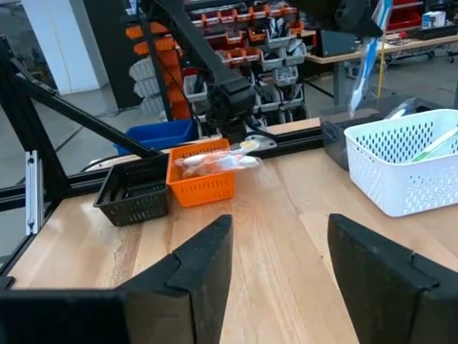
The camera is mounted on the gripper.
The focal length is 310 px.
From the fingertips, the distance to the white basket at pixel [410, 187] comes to thirty-three centimetres.
